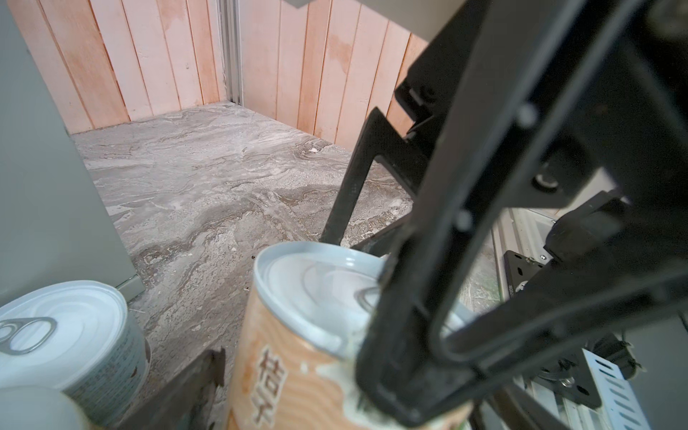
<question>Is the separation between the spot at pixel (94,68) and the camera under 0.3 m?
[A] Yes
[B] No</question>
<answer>[B] No</answer>
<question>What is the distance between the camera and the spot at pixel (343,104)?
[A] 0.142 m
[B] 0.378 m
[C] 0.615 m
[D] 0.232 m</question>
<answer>[C] 0.615 m</answer>
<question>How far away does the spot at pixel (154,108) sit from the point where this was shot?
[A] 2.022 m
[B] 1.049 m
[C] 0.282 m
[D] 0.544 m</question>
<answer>[D] 0.544 m</answer>
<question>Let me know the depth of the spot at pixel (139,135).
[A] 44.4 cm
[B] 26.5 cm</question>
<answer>[A] 44.4 cm</answer>
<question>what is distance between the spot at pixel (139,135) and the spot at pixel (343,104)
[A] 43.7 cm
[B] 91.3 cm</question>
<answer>[A] 43.7 cm</answer>
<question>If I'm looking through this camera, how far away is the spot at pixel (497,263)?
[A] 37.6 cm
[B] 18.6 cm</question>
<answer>[A] 37.6 cm</answer>
